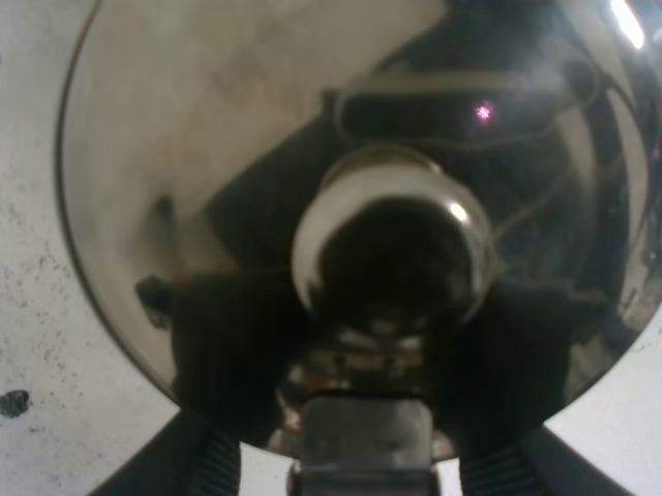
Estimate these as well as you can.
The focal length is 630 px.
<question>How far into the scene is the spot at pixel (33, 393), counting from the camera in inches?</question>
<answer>7.3</answer>
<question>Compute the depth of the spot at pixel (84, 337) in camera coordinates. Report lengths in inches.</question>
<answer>7.0</answer>
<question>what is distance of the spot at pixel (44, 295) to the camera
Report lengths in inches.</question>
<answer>6.9</answer>
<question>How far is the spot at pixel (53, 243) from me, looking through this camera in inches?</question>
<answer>6.7</answer>
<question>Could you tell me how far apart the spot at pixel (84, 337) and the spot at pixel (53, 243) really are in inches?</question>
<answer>1.1</answer>
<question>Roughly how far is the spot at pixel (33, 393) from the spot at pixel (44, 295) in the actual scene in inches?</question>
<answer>1.2</answer>
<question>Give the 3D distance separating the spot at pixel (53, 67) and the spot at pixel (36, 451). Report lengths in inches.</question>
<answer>4.4</answer>
